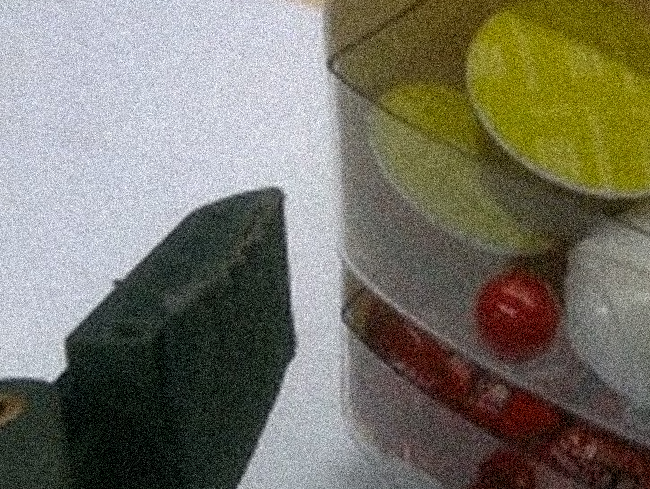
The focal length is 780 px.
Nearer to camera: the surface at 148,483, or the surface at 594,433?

surface at 148,483

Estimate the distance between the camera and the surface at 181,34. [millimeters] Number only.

503

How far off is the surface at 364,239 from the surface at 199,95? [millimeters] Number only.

288

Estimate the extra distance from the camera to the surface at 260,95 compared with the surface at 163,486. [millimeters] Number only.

379

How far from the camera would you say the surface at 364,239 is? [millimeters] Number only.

190

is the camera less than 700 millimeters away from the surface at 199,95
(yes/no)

Yes.

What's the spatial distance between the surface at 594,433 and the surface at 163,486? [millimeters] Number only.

131

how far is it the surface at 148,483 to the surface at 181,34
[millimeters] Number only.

461

